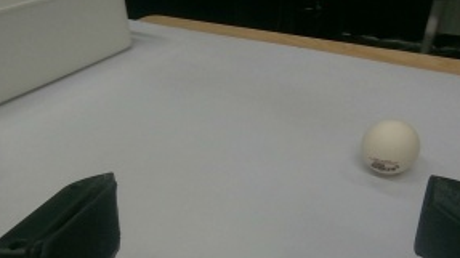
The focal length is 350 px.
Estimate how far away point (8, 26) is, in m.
0.373
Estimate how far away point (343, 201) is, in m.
0.241
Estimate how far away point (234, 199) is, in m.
0.251
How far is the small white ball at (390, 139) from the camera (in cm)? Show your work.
Real size ≈ 3.8 cm
Opposite edges: (390, 120), (390, 175)
Size in the image = 175 - 120 = 55 px
Distance = focal length * real size / size in the image = 350 * 3.8 / 55 = 24.2 cm
